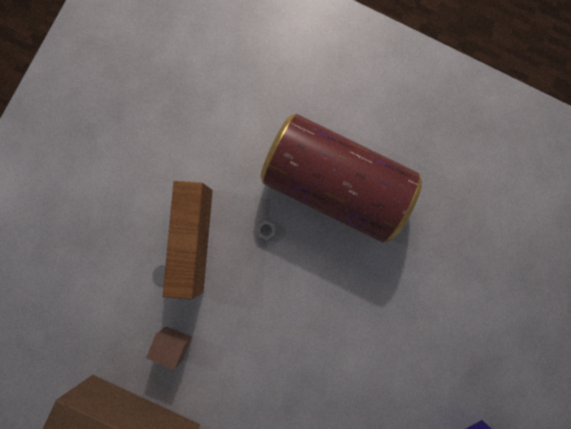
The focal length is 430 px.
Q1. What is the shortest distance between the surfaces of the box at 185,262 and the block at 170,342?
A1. approximately 1.3 inches

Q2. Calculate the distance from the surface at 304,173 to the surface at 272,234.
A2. approximately 3.0 inches

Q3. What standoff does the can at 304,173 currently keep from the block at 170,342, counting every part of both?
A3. approximately 5.9 inches

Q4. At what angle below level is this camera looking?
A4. approximately 86°

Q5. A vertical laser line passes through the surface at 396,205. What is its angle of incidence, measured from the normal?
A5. approximately 9°

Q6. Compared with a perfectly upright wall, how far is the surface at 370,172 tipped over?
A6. approximately 74°

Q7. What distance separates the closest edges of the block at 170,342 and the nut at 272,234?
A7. approximately 4.3 inches

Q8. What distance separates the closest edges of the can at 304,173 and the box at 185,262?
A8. approximately 1.8 inches

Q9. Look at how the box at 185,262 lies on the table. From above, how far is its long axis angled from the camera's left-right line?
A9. approximately 86°

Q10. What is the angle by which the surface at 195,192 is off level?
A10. approximately 1°

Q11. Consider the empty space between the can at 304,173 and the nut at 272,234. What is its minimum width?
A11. approximately 1.2 inches

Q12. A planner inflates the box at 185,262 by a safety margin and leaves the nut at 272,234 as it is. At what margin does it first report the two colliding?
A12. approximately 1.7 inches

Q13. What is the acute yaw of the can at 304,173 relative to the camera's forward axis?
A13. approximately 64°

